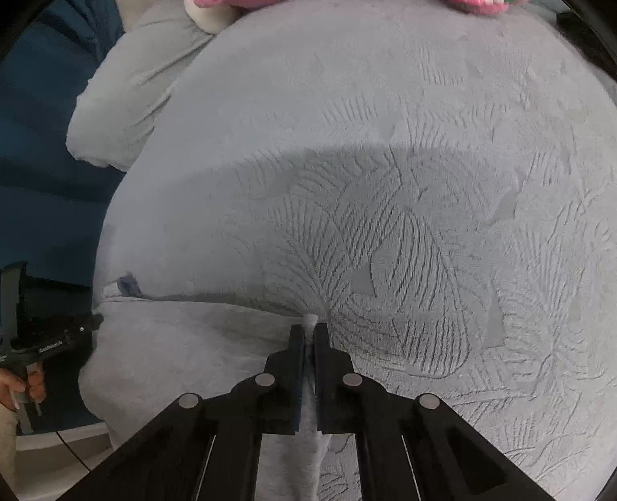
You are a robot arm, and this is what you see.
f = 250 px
Of the spot at 421,431 and the spot at 278,70, the one with the larger depth is the spot at 278,70.
Between the spot at 352,428 and the spot at 107,172, the object deeper in the scene is the spot at 107,172.
Of the spot at 214,155 and the spot at 330,94, the lower depth value goes to the spot at 330,94.
The distance between the lens and the spot at 191,78 is 33.1 centimeters.
The distance separating the spot at 352,428 and the spot at 330,94 is roughly 24.1 centimeters.
